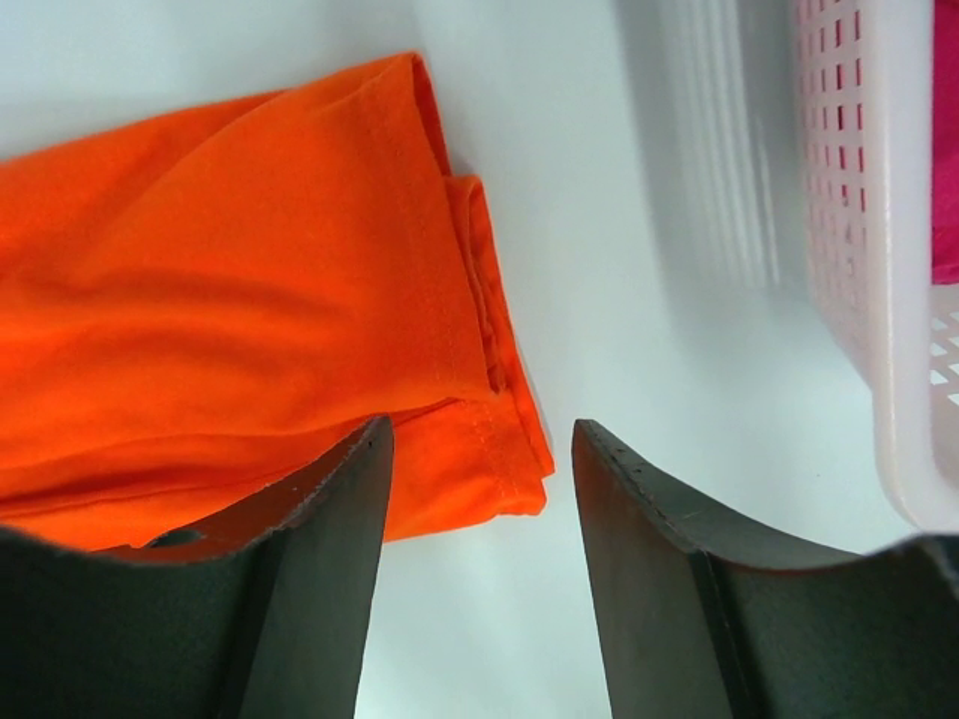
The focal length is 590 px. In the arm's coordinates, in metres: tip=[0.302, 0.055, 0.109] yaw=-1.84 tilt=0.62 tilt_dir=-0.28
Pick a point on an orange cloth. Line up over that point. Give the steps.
Orange cloth: at (241, 277)
Going straight down, the gripper lands at: (482, 362)
Error right in the picture: about -0.085 m
Error up in the picture: about 0.030 m
Picture right, in the arm's axes = (cos(yaw), sin(yaw)) = (cos(-1.84), sin(-1.84)) = (-0.266, -0.964)
Picture up, in the arm's axes = (-sin(yaw), cos(yaw)) = (0.964, -0.266)
Move = error right * picture right + error up * picture up = -0.085 * (-0.266, -0.964) + 0.030 * (0.964, -0.266) = (0.052, 0.074) m
New position = tip + move = (0.302, 0.055) + (0.052, 0.074) = (0.354, 0.129) m
Distance to move = sqrt(0.052^2 + 0.074^2) = 0.090 m
Already lined up (within 0.02 m)? 0.090 >= 0.02, so no
